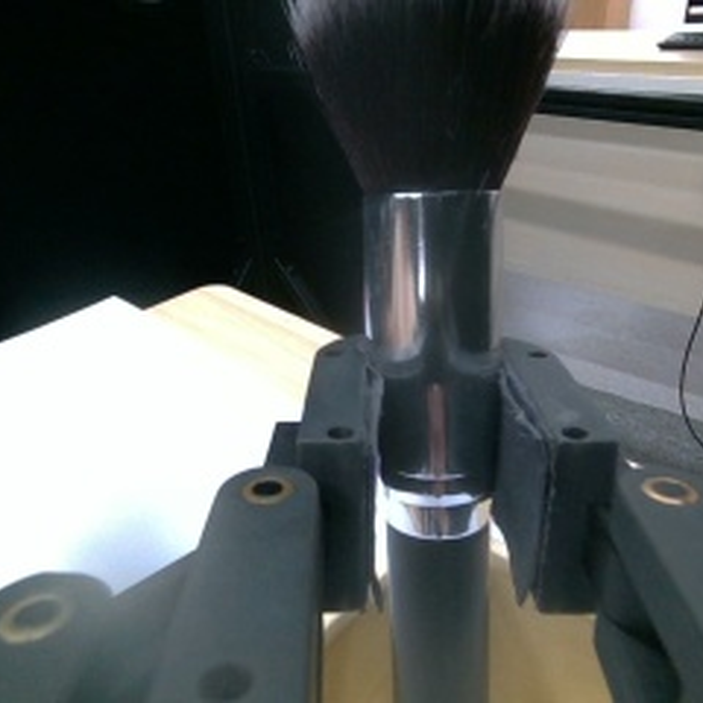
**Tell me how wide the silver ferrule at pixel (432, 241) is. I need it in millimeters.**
17

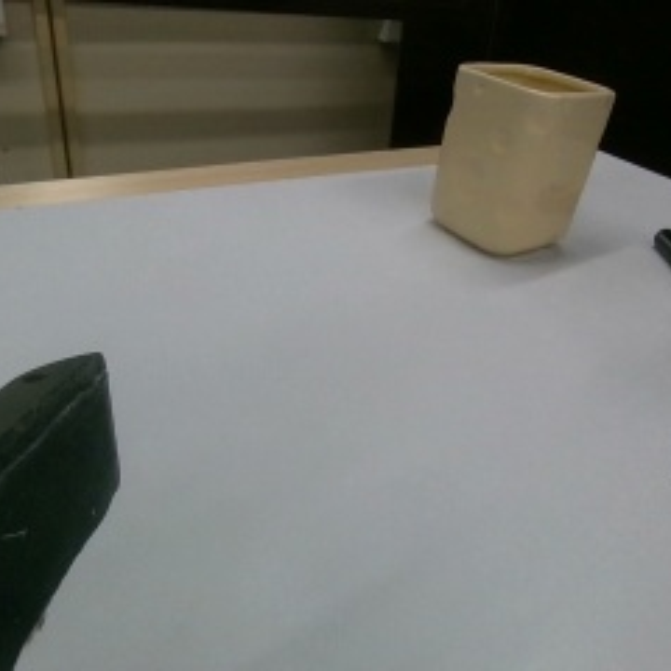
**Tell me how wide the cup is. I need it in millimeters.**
98

